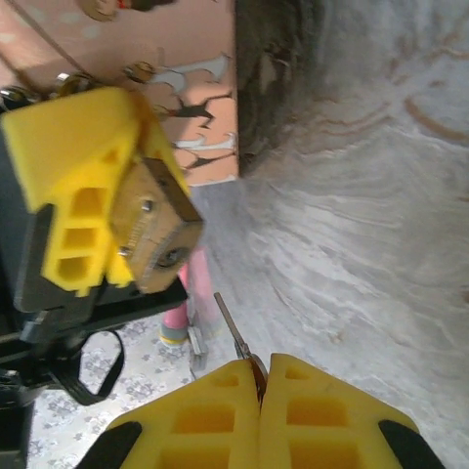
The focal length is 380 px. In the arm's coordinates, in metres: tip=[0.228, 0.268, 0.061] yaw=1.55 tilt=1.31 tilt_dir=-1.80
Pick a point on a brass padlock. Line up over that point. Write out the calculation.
Brass padlock: pixel (158, 227)
Going straight down, the gripper lands at: (413, 350)
Offset right in the image ≈ -0.020 m
Offset up in the image ≈ 0.036 m
Image right, in the arm's axes = (cos(yaw), sin(yaw)) = (cos(1.55), sin(1.55)) = (0.021, 1.000)
Image up, in the arm's axes = (-sin(yaw), cos(yaw)) = (-1.000, 0.021)
Move = offset right × image right + offset up × image up = -0.020 × (0.021, 1.000) + 0.036 × (-1.000, 0.021) = (-0.036, -0.019) m
Goal = tip + move = (0.228, 0.268) + (-0.036, -0.019) = (0.192, 0.249) m
Distance to move = √((-0.036)² + (-0.019)²) = 0.041 m
Lined up to begin with (within 0.02 m)? 0.041 ≥ 0.02, so no
